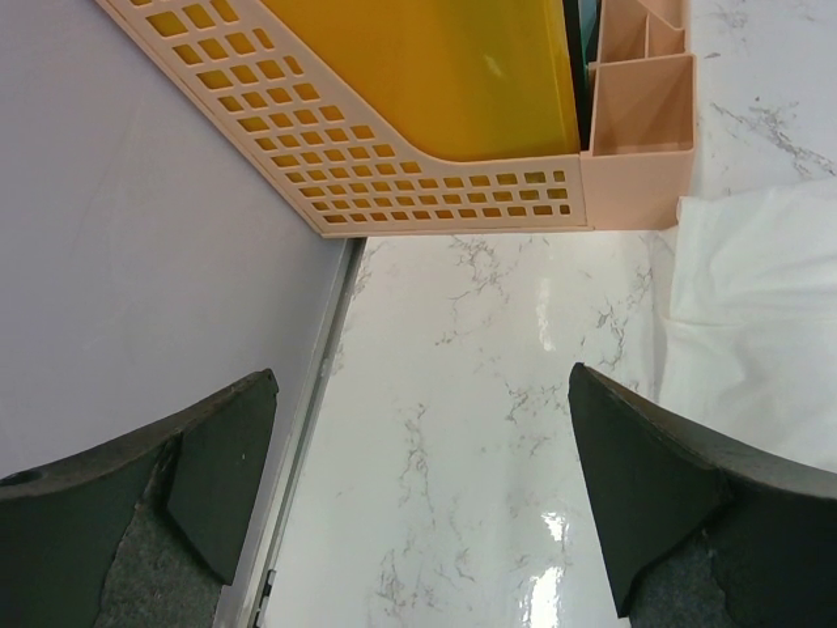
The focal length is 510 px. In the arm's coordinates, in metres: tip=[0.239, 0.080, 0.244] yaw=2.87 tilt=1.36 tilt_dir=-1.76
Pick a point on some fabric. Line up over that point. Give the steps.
Fabric: pixel (751, 326)
Where the gripper would land: (541, 489)
Offset right in the picture ≈ 0.151 m
Offset up in the picture ≈ 0.097 m
Picture right, in the arm's axes = (cos(yaw), sin(yaw)) = (cos(2.87), sin(2.87)) = (-0.963, 0.268)
Picture up, in the arm's axes = (-sin(yaw), cos(yaw)) = (-0.268, -0.963)
Move = offset right × picture right + offset up × picture up = 0.151 × (-0.963, 0.268) + 0.097 × (-0.268, -0.963) = (-0.171, -0.053) m
New position = tip + move = (0.239, 0.080) + (-0.171, -0.053) = (0.068, 0.027) m
Length of the move = √((-0.171)² + (-0.053)²) = 0.179 m
Already lined up (within 0.02 m)? 0.179 ≥ 0.02, so no
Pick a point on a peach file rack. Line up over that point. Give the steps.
Peach file rack: pixel (344, 169)
Where the gripper would land: (541, 489)
Offset right in the picture ≈ -0.113 m
Offset up in the picture ≈ 0.230 m
Picture right, in the arm's axes = (cos(yaw), sin(yaw)) = (cos(2.87), sin(2.87)) = (-0.963, 0.268)
Picture up, in the arm's axes = (-sin(yaw), cos(yaw)) = (-0.268, -0.963)
Move = offset right × picture right + offset up × picture up = -0.113 × (-0.963, 0.268) + 0.230 × (-0.268, -0.963) = (0.047, -0.252) m
New position = tip + move = (0.239, 0.080) + (0.047, -0.252) = (0.286, -0.172) m
Length of the move = √(0.047² + (-0.252)²) = 0.256 m
Already lined up (within 0.02 m)? 0.256 ≥ 0.02, so no
